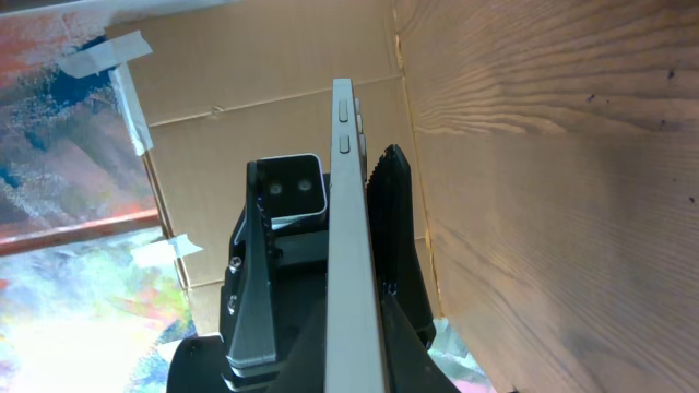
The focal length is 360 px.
ok so pixel 592,200 and pixel 102,122, which one is further away from the camera in this shot
=> pixel 102,122
ok so pixel 595,311 and pixel 245,33, which one is further away from the camera in this shot
=> pixel 245,33
ok so pixel 630,120 and pixel 30,294, which one is further away from the camera in this shot
=> pixel 30,294
Tell me if pixel 186,146 is beyond 0.53m from the camera. Yes or no?
=> yes
how far apart pixel 595,311 and pixel 30,294
Report lengths in meters.
=> 1.084m
Report the point-to-point distance between pixel 630,120 and pixel 102,122. Report lengths in meters.
=> 0.870m
Tell me the distance between pixel 186,146 and pixel 245,33. Report lengths in meters.
=> 0.265m
